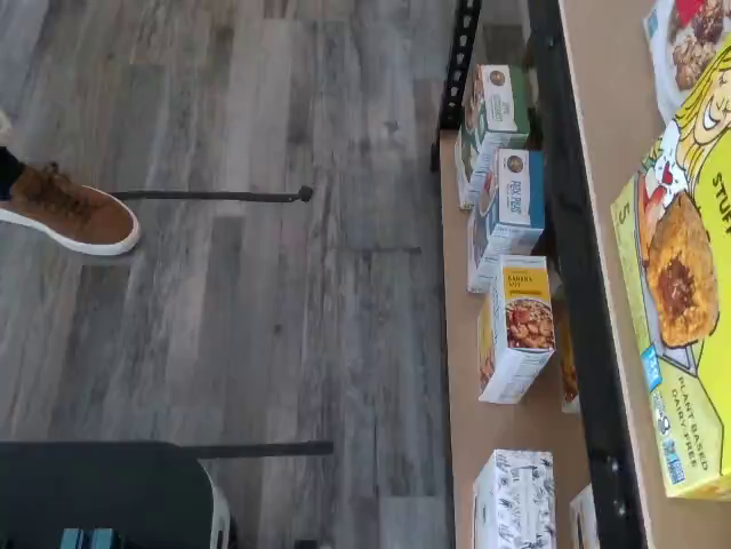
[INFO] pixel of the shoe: x=69, y=212
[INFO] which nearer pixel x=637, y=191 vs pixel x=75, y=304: Pixel x=637, y=191.
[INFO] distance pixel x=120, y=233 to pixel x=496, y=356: 67.1 centimetres.
